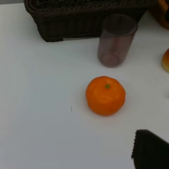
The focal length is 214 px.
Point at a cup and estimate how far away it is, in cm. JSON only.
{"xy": [116, 40], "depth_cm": 42.9}
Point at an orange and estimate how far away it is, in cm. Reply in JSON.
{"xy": [105, 95], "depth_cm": 39.2}
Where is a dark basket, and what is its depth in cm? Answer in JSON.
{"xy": [84, 24], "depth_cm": 51.4}
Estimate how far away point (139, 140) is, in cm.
10.7
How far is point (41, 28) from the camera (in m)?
0.512
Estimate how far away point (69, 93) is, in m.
0.458
